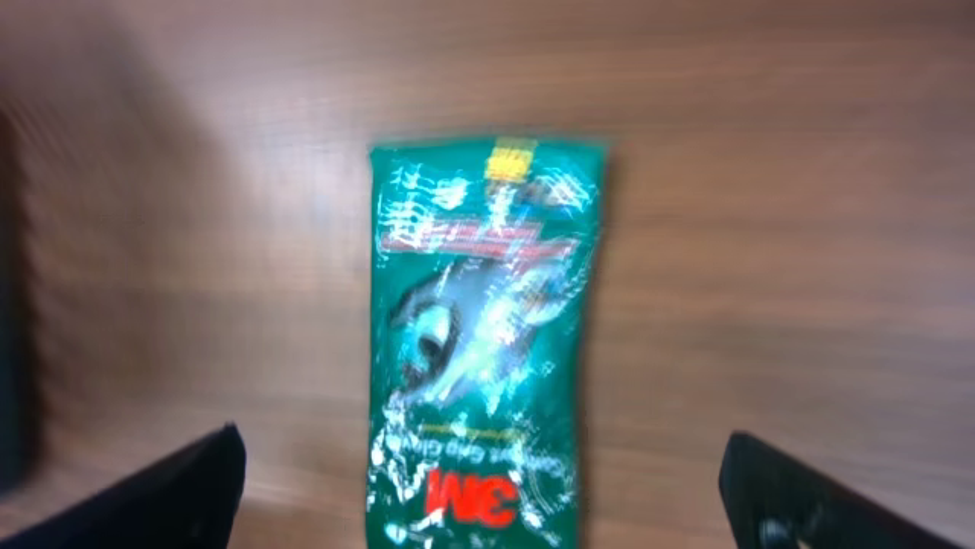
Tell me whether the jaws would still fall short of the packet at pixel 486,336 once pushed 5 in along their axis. Yes.
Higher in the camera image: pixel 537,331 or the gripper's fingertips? Pixel 537,331.
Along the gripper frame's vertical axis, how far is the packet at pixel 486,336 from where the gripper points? 3.3 in down.
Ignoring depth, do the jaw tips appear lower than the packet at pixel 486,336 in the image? Yes.
